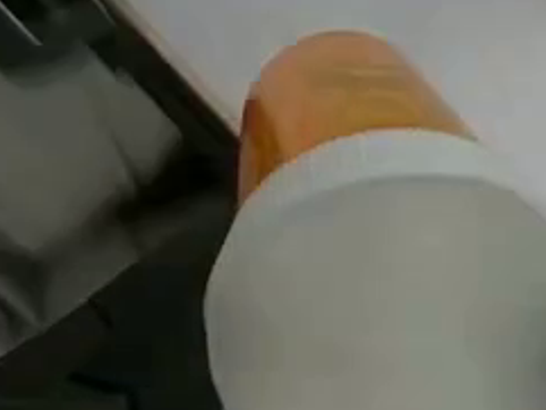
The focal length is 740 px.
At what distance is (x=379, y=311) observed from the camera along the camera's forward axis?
0.278 ft

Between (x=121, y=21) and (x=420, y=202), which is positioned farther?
(x=121, y=21)

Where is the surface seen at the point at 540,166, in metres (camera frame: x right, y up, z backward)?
(0.100, 0.014, -0.267)

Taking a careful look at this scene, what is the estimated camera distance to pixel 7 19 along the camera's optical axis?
28.6cm

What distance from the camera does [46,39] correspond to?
288mm

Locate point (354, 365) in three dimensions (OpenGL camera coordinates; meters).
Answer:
(0.010, -0.018, -0.087)

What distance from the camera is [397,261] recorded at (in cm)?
8.2

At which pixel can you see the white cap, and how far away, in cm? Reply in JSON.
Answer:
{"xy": [254, 331], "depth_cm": 8.6}

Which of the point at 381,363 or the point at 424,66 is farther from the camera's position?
the point at 424,66

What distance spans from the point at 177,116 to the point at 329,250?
0.851 ft

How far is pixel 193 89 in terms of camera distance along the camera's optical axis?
322 mm

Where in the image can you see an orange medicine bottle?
[334,91]

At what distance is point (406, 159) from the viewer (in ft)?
0.263

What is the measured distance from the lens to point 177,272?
84mm

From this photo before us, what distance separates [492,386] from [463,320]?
10 millimetres

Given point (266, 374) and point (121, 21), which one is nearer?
point (266, 374)

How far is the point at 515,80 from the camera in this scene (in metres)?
0.258

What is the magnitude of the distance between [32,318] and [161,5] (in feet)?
0.870
